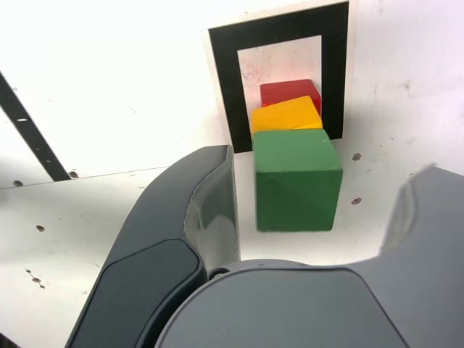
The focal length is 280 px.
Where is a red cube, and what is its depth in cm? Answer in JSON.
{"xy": [278, 92], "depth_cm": 20.7}
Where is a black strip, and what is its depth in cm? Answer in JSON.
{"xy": [10, 103], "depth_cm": 23.9}
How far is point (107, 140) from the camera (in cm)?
25.8
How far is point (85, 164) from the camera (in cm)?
27.5
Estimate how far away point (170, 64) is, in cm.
21.7
